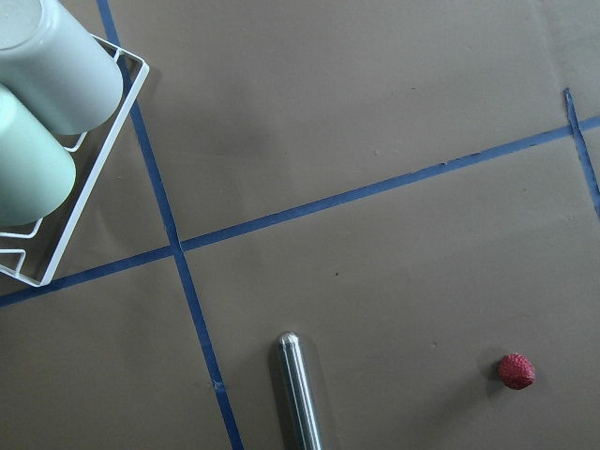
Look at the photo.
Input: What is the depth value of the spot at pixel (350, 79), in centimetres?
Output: Around 41.4 centimeters.
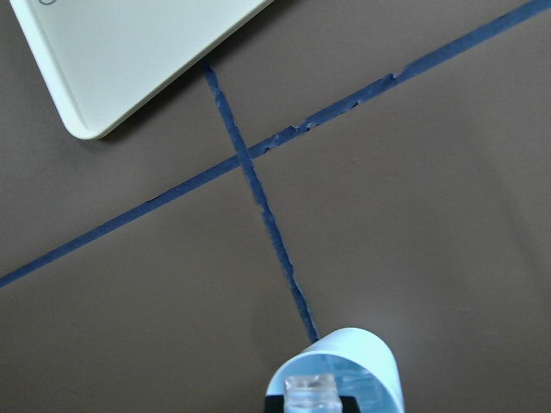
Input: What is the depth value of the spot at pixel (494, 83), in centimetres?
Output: Around 26.0 centimeters.
